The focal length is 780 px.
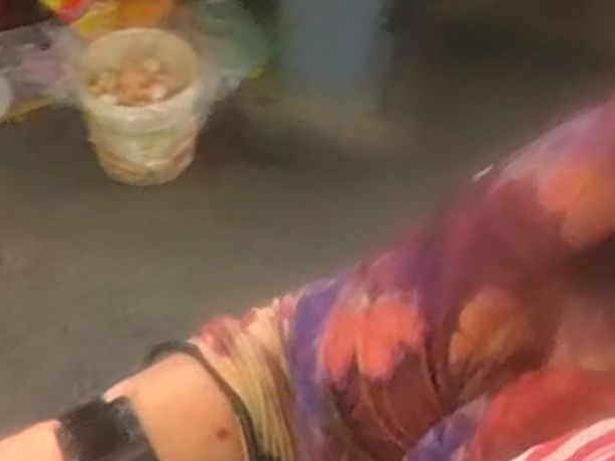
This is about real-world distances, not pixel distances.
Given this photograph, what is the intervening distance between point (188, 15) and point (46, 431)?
1.783m

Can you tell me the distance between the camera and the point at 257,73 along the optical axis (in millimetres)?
2092

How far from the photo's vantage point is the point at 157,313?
1.577 meters

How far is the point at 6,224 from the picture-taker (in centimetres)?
168.6

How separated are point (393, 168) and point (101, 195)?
2.534 feet

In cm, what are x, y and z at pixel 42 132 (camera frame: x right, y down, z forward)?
(-64.0, -23.7, 183.2)

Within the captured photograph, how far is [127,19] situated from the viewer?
193.8 centimetres

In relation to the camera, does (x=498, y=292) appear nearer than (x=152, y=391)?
Yes

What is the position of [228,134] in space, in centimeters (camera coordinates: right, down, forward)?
(-19.5, -23.8, 189.2)

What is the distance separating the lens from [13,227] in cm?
167.2

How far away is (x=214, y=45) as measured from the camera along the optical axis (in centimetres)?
207.7

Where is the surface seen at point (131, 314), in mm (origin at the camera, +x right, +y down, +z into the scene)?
(-350, 166, 1540)

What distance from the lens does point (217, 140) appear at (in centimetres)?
187.5

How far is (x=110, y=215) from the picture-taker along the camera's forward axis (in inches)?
70.59

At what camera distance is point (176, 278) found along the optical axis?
1.606 m

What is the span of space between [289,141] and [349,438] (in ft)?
5.614

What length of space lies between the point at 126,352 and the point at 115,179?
476 mm

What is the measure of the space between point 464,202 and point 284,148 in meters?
1.719

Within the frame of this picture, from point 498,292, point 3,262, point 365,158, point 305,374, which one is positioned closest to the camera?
point 498,292

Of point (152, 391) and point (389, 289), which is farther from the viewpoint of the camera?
point (152, 391)

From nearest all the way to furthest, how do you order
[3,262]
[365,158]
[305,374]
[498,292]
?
[498,292] < [305,374] < [3,262] < [365,158]

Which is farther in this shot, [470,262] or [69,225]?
[69,225]

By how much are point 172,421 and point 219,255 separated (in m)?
1.293
